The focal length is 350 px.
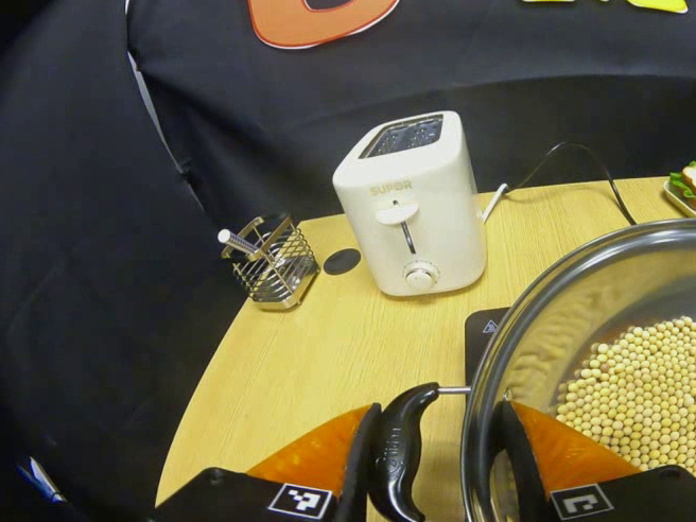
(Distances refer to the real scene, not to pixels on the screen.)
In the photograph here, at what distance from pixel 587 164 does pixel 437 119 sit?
303 mm

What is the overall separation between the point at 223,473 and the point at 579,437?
0.120 m

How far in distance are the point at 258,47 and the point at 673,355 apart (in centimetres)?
69.9

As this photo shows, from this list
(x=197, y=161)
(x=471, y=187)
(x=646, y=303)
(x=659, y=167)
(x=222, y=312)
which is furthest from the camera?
(x=222, y=312)

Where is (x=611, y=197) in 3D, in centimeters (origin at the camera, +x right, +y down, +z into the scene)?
(36.1, -10.7, 36.2)

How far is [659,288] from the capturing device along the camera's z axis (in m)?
0.149

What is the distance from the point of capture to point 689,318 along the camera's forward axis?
13.8 centimetres

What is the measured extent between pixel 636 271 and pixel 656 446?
0.123 m

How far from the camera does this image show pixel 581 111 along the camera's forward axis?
0.394 m

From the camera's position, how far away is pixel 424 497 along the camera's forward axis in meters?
0.171

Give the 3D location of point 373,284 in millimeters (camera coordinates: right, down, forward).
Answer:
(29, 31, 388)

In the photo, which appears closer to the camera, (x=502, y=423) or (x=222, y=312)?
(x=502, y=423)

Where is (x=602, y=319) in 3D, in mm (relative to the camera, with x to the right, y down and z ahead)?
(155, 43, 164)

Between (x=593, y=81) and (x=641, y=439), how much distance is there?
553 mm

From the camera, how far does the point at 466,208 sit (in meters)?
0.283

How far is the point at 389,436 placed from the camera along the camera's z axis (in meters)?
0.120

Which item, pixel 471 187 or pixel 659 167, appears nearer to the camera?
pixel 471 187

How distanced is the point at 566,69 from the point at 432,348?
1.640ft

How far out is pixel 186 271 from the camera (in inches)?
25.35

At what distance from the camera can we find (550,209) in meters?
0.394

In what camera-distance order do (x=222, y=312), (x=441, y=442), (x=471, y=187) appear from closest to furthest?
1. (x=441, y=442)
2. (x=471, y=187)
3. (x=222, y=312)

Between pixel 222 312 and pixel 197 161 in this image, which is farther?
pixel 222 312

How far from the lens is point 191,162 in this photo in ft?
2.064
